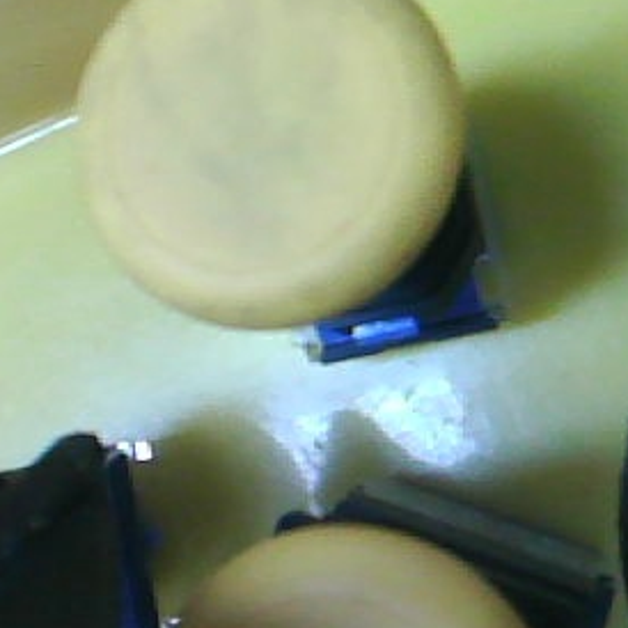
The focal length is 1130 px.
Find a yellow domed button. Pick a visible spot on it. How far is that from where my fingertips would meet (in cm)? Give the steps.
Where the fingertips would meet: at (386, 512), depth ~ 11.7 cm
Yellow domed button: at (276, 108), depth ~ 10.5 cm
Forward = object depth - fingertip depth = 10.5 - 11.7 = -1.2 cm
Right of the fingertips ~ -1.1 cm
Down from the fingertips ~ -4.1 cm
Distance = sqrt(forward**2 + right**2 + down**2) = sqrt((-1.2)**2 + (-1.1)**2 + (-4.1)**2) = 4.4 cm
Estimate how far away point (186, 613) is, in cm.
10.2
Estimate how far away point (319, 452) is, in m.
0.177
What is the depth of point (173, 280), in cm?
10.7
